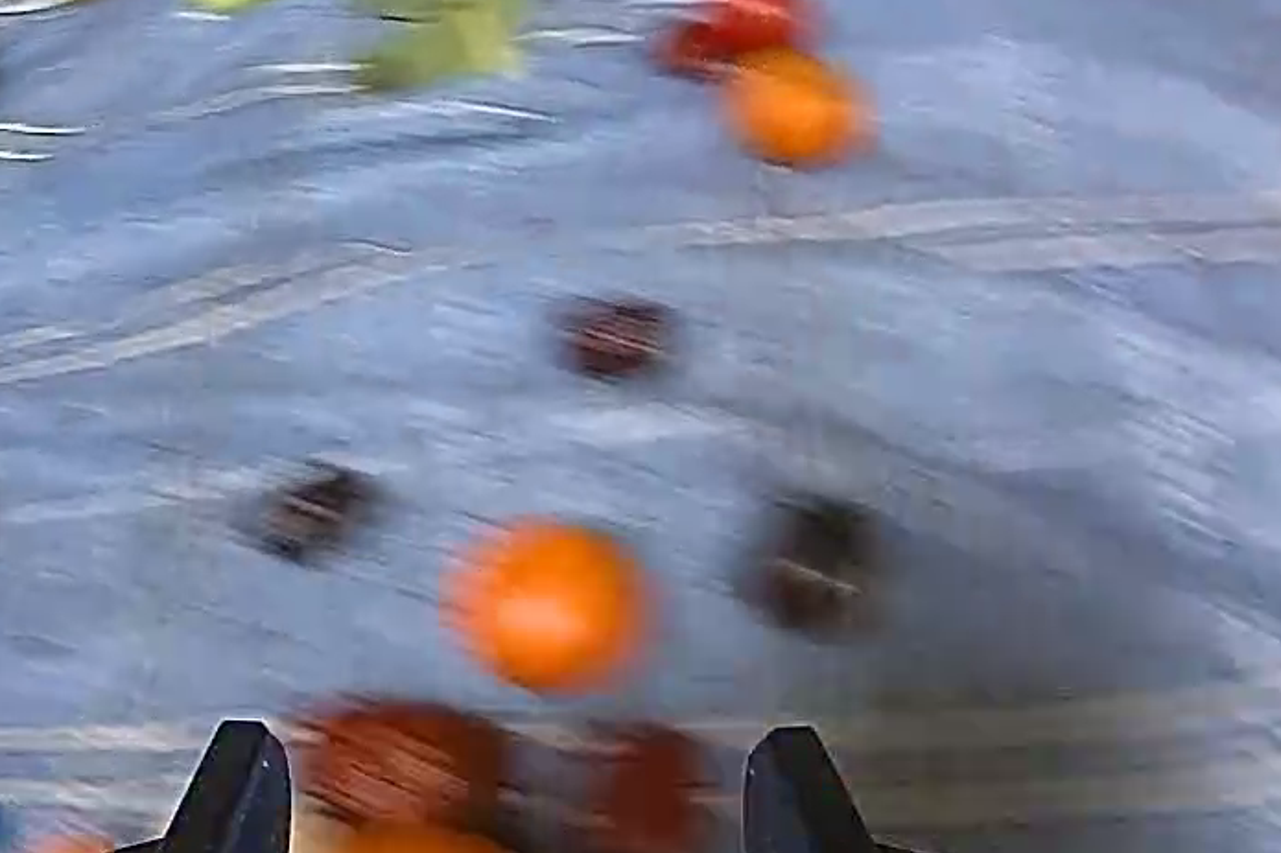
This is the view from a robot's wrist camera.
Prompt: Tap the orange located at (542, 601) on its right side, camera view. Does the orange located at (542, 601) end up farther or closer, relative to the dark round fruit located at (819, 551)?
(A) farther (B) closer
Response: A

Prompt: When shrinking the frame from the left edge only, which survives the crop longest, the orange located at (542, 601) or the dark round fruit located at (819, 551)?
(A) the dark round fruit (B) the orange
Response: A

